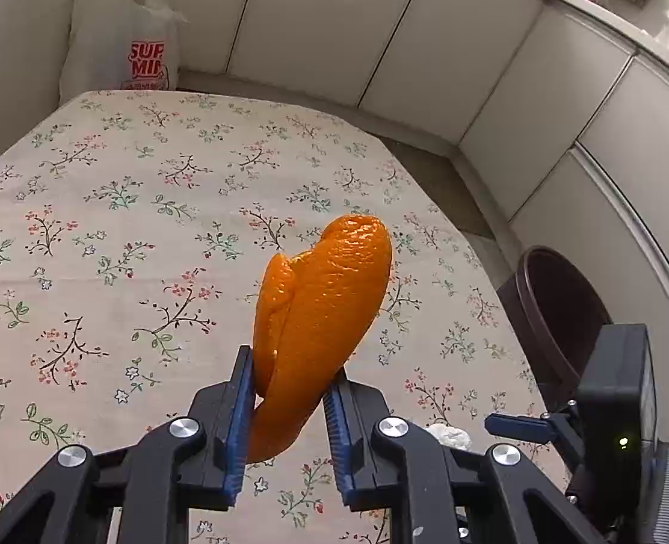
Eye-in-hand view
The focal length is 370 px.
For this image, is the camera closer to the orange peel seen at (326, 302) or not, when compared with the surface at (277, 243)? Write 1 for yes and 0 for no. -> 1
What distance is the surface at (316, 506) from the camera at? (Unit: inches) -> About 8 inches.
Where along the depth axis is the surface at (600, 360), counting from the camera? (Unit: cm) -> About 13 centimeters.
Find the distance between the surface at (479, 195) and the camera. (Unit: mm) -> About 1131 millimeters.
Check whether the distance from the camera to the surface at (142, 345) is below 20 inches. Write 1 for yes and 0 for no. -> 1
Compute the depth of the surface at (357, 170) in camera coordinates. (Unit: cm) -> About 47 centimeters.
